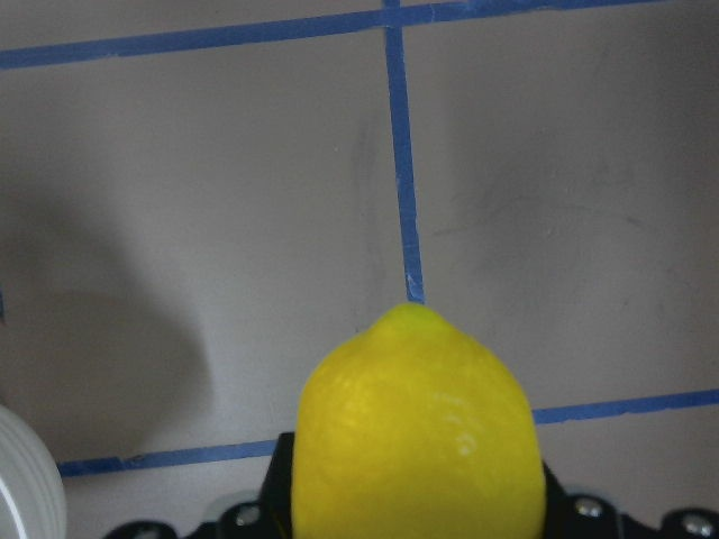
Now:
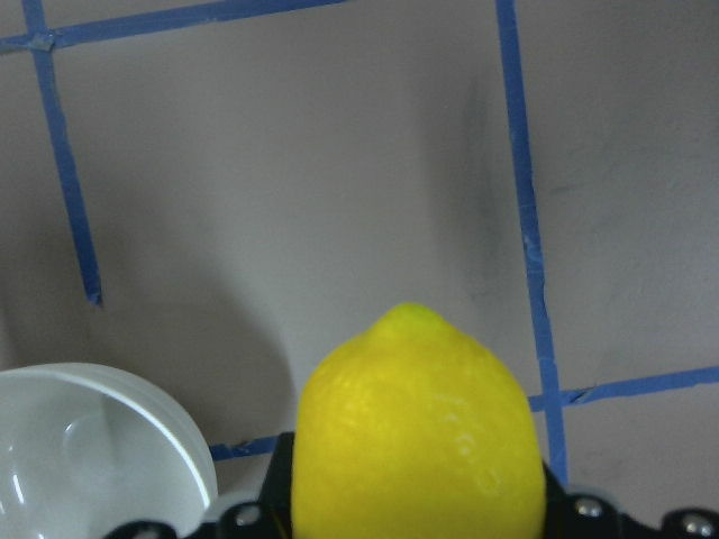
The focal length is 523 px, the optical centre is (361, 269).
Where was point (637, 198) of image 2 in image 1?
[515, 244]
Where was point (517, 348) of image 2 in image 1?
hidden
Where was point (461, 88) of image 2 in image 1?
[350, 132]
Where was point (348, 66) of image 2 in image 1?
[243, 106]
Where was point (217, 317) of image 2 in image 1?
[113, 336]
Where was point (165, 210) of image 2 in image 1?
[65, 233]
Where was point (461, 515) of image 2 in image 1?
moved
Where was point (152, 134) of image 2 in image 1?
[53, 160]
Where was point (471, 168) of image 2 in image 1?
[358, 209]
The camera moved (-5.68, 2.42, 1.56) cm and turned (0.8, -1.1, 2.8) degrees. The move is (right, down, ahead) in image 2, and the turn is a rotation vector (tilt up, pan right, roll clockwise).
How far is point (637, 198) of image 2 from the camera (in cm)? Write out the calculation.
In image 1: (515, 244)
Lens distortion: small
With the camera's turn undone = (515, 244) rotated by (-0.8, 1.1, -2.8) degrees = (525, 243)
Disparity in x = 525 - 637 = -112 px
Pixels from centre = 525 - 361 = 164 px
Depth = (focal length · move right - pixels from centre · move ahead) / disparity = (523 · (-5.68) - 164 · 1.56) / (-112) = (-2970.64 - 255.84) / (-112) = -3226.48 / (-112) = 28.8 cm
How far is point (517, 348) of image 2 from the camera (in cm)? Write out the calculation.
In image 1: hidden, so can't triangulate
Depth ≈ 29.7 cm
